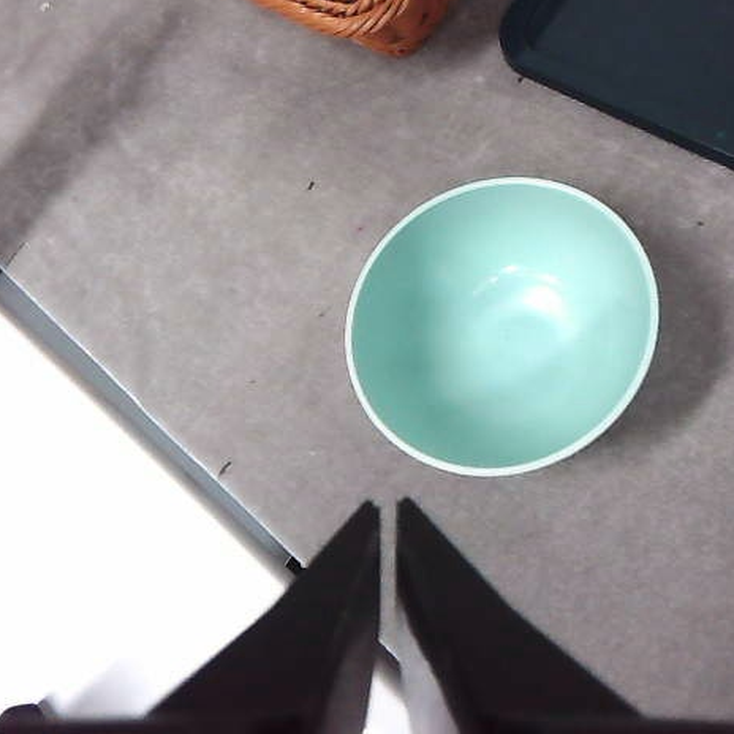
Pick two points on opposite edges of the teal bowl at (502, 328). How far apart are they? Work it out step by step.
Physical size ≈ 11.4 cm
Opposite edges: (345, 327), (658, 327)
Apparent size = 658 − 345 = 313 px
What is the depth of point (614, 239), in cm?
25.2
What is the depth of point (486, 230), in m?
0.30
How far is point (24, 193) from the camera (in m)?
0.47
